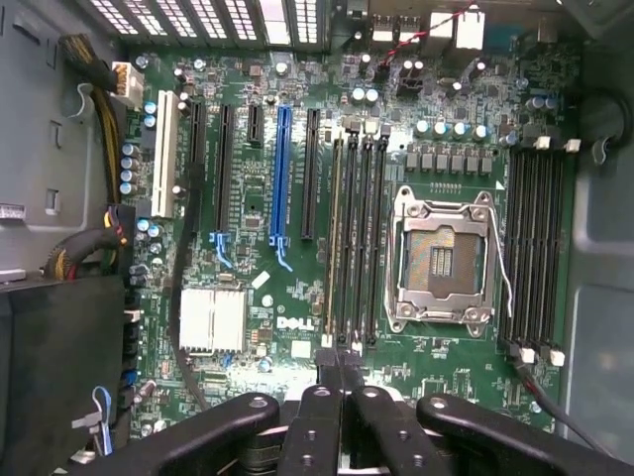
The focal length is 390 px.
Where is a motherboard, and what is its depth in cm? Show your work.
Position in the image: (372, 183)
Opposite edges: (134, 242), (568, 237)
Size in pixels = √((568 - 134)² + (242 - 237)²) = 434 px
Actual size ≈ 31.0 cm
Distance = focal length × actual size / size in pixels = 390 × 31.0 / 434 = 27.9 cm
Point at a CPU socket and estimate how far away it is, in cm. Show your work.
Position in the image: (441, 242)
Opposite edges: (437, 322), (443, 203)
Size in pixels = √((443 - 437)² + (322 - 203)²) = 119 px
Actual size ≈ 8.4 cm
Distance = focal length × actual size / size in pixels = 390 × 8.4 / 119 = 27.5 cm
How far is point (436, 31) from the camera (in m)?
0.248
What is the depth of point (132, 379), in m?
0.278
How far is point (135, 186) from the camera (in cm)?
27.8
